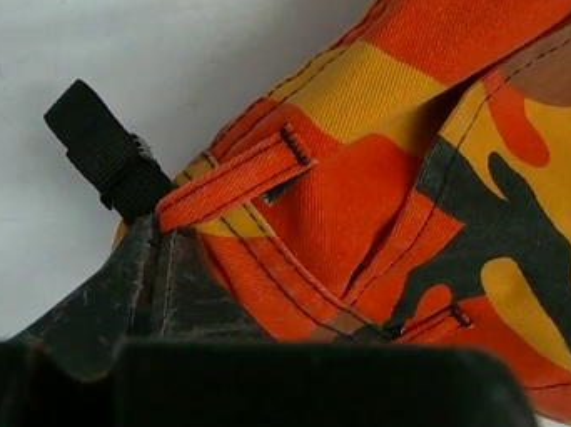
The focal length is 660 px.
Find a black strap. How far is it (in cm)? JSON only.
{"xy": [107, 149], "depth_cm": 15.1}
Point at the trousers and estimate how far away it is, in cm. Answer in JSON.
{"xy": [538, 90], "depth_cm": 18.1}
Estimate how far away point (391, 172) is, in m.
0.179
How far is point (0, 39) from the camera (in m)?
0.212
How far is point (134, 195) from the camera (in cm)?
14.9
